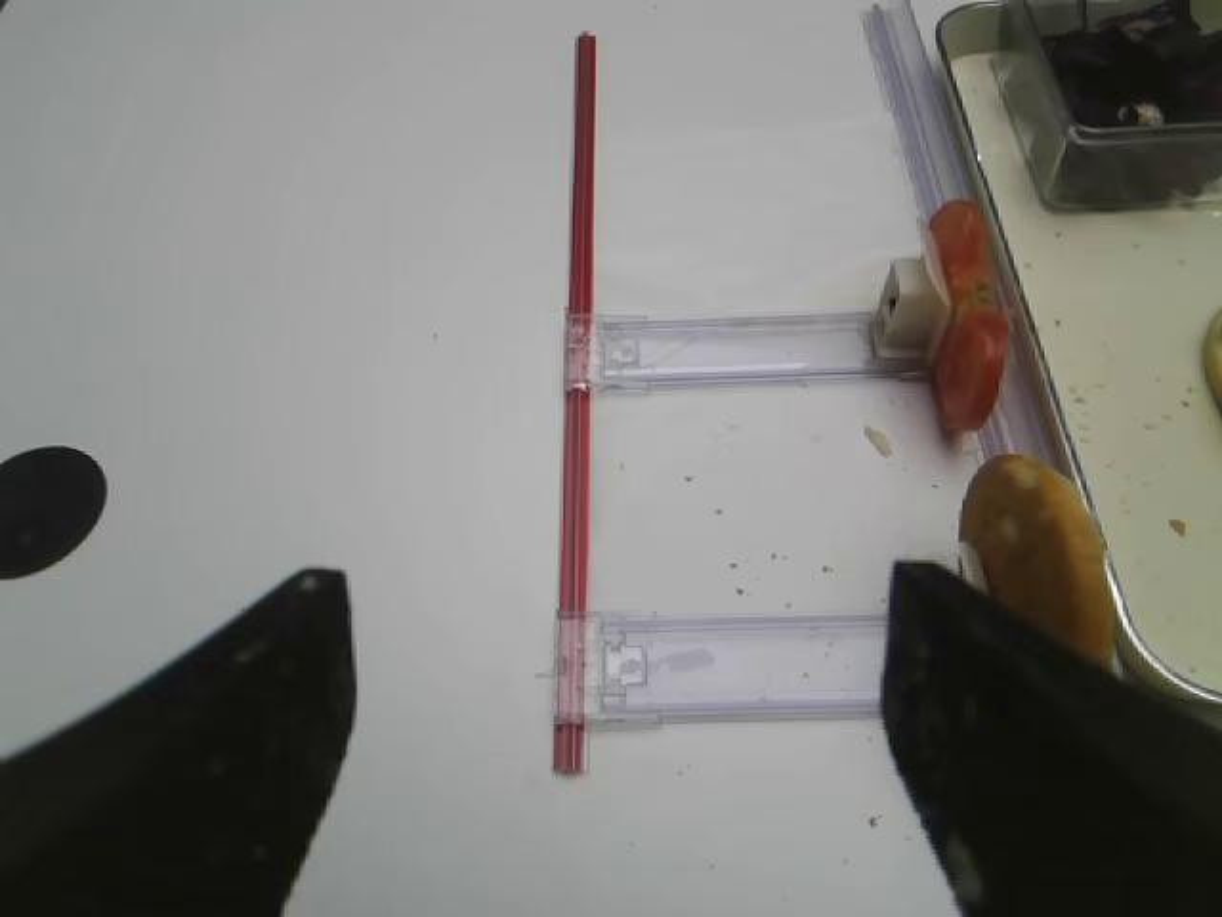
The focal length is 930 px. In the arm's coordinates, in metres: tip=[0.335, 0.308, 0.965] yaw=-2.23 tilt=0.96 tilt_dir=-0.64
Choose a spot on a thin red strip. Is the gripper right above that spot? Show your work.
Thin red strip: pixel (575, 516)
Going straight down, the gripper lands at: (627, 871)
Error right in the picture ~ -0.018 m
Error up in the picture ~ 0.126 m
Picture right, in the arm's axes = (cos(yaw), sin(yaw)) = (cos(-2.23), sin(-2.23)) = (-0.612, -0.790)
Picture up, in the arm's axes = (-sin(yaw), cos(yaw)) = (0.790, -0.612)
Move = error right * picture right + error up * picture up = -0.018 * (-0.612, -0.790) + 0.126 * (0.790, -0.612) = (0.111, -0.063) m
Goal = tip + move = (0.335, 0.308) + (0.111, -0.063) = (0.446, 0.245) m
Length of the move = sqrt(0.111**2 + (-0.063)**2) = 0.128 m
Lined up (within 0.02 m)? 0.128 >= 0.02, so no
